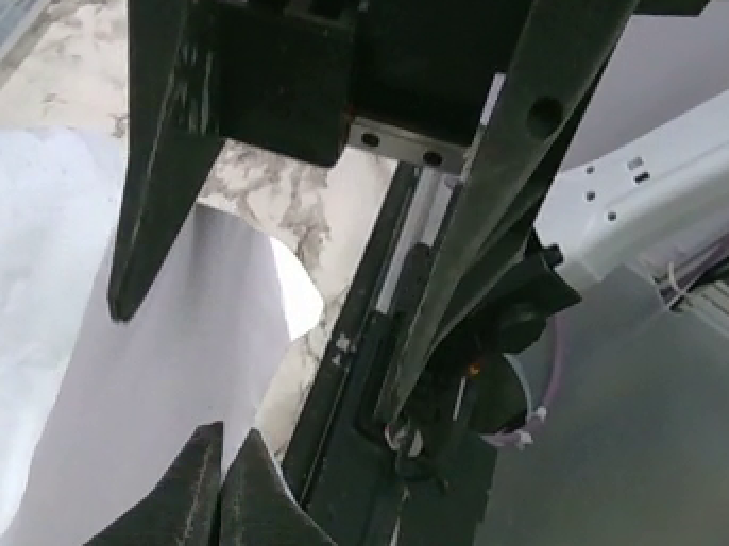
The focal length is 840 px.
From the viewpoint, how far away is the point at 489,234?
210 millimetres

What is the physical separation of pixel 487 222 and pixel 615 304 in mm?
661

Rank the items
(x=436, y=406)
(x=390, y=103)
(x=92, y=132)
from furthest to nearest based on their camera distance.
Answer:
(x=436, y=406) → (x=92, y=132) → (x=390, y=103)

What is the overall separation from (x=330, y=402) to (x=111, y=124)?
25.4cm

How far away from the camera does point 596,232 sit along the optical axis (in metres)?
0.508

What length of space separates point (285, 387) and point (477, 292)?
32.4 cm

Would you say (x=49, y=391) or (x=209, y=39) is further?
(x=49, y=391)

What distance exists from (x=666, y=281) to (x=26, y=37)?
2.118 ft

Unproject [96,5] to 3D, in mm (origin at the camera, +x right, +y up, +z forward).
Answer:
(-213, 212, 657)

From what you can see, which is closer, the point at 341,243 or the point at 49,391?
the point at 49,391

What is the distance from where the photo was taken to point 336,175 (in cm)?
70.6

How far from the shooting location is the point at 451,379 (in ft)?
1.980

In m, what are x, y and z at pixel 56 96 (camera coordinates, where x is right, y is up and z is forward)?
(-0.219, 0.125, 0.581)

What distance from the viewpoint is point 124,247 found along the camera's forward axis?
21.2 cm

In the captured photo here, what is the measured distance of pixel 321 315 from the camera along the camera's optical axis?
23.96 inches

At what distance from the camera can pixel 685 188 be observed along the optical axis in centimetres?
49.8

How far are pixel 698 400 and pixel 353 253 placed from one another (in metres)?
0.381

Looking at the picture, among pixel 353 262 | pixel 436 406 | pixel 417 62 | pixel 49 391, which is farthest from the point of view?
pixel 353 262

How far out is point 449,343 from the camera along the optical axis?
0.587 metres

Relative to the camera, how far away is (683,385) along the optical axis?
0.815m

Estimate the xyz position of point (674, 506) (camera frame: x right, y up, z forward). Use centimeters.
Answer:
(25.6, -19.5, 70.9)

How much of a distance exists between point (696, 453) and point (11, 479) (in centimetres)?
59.8

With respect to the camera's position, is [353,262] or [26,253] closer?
[26,253]
